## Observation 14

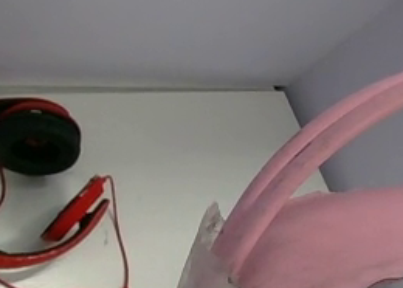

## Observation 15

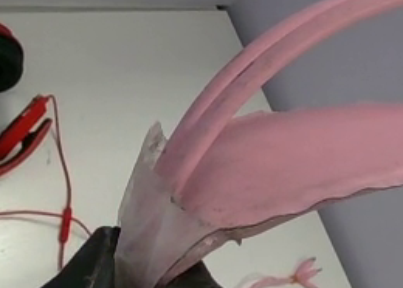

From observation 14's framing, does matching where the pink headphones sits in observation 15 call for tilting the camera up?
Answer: no
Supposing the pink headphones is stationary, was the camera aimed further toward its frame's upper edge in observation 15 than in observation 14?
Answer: no
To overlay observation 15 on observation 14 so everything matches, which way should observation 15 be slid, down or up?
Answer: down
